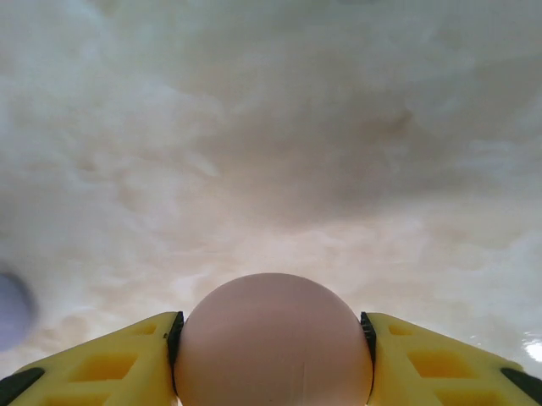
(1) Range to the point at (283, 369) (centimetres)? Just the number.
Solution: 7.4
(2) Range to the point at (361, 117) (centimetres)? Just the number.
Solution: 13.2
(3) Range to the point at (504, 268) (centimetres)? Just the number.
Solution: 12.6
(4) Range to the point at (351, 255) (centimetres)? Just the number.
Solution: 14.3
